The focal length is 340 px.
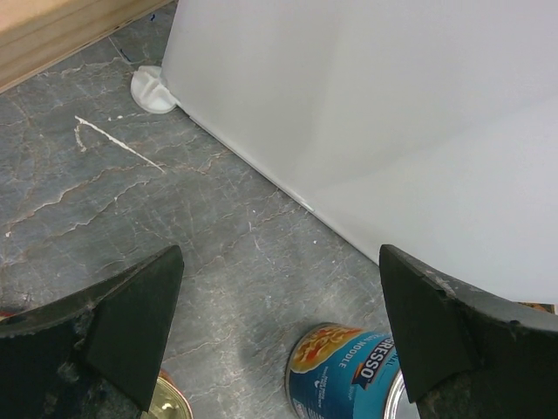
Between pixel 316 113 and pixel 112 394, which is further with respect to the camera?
pixel 316 113

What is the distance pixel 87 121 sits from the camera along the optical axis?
9.24 inches

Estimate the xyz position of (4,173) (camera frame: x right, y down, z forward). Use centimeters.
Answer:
(-17.3, -2.2, 20.8)

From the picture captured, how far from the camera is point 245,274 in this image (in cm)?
26.9

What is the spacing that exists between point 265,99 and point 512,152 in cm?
13.2

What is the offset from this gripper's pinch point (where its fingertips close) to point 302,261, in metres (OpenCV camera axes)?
(0.018, 0.026, 0.145)

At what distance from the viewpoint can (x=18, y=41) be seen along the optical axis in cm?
19.2

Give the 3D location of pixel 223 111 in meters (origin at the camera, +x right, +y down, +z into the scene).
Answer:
(-0.042, -0.067, 0.235)

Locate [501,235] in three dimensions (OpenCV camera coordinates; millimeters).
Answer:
(131, 16, 204)

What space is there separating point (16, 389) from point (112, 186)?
0.192 metres

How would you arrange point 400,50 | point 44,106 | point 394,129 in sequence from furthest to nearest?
point 44,106 → point 394,129 → point 400,50

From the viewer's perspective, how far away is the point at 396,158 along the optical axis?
0.633 feet

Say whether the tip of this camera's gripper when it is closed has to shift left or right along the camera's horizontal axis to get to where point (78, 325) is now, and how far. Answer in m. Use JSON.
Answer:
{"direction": "left", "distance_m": 0.046}

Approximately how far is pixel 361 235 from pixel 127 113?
0.683 ft

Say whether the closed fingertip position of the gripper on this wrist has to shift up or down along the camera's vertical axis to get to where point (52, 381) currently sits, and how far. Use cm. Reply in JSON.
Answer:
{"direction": "down", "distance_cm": 1.7}

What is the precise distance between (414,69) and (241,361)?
0.739 ft

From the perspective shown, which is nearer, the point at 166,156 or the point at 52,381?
the point at 52,381

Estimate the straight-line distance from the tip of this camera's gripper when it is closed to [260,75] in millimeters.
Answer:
103

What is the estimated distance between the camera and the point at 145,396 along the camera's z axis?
0.367ft

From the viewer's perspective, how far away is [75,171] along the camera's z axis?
22.6 cm

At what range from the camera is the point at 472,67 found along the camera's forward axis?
0.430ft

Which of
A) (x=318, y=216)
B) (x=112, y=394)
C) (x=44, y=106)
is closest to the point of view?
(x=112, y=394)

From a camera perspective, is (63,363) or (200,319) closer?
(63,363)

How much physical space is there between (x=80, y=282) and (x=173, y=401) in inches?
3.74

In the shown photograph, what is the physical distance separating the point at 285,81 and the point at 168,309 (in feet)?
0.422

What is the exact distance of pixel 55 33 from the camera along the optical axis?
8.21 inches

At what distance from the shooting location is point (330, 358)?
0.233 meters
